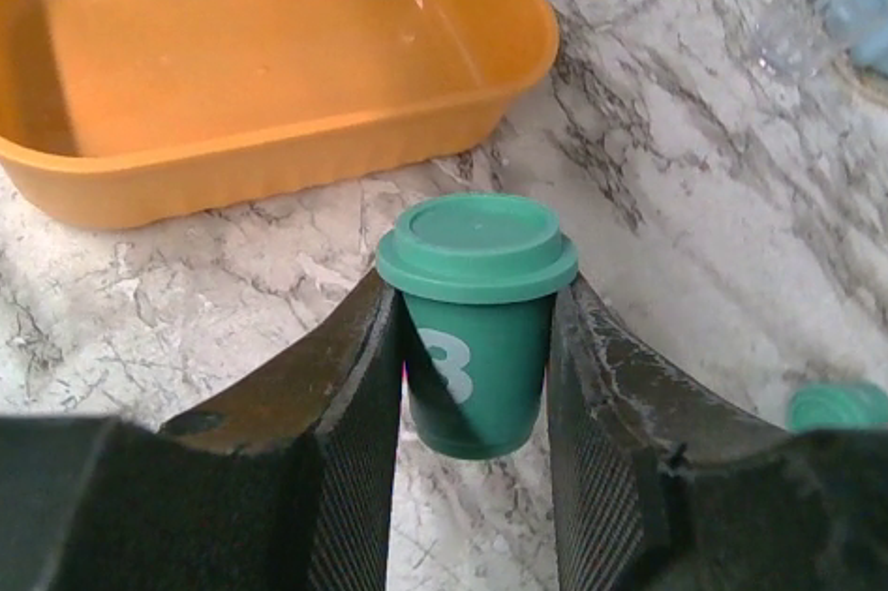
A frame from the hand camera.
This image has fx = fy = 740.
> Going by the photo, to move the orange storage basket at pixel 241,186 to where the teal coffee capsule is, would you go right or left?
Right.
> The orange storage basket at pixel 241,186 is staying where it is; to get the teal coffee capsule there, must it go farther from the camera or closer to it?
Farther.
